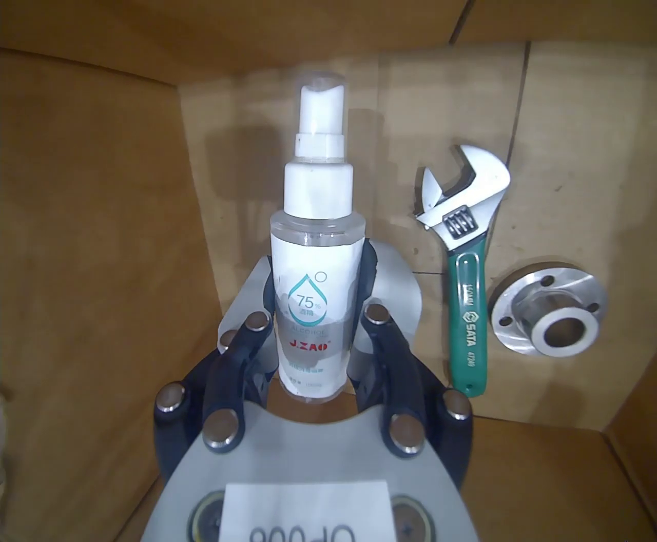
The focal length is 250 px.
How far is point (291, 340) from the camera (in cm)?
11.3
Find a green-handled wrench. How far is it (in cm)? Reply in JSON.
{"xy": [464, 288], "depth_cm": 12.9}
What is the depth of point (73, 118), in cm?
9.0
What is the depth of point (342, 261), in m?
0.099
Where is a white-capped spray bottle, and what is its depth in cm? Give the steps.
Position in the image: (315, 245)
Edges: (271, 237), (364, 237)
Span in pixels = 364 - 271 = 93 px
Physical span ≈ 3.8 cm
Depth = focal length * physical span / span in pixels = 250 * 3.8 / 93 = 10.2 cm
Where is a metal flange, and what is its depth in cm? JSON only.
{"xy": [549, 315], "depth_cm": 10.9}
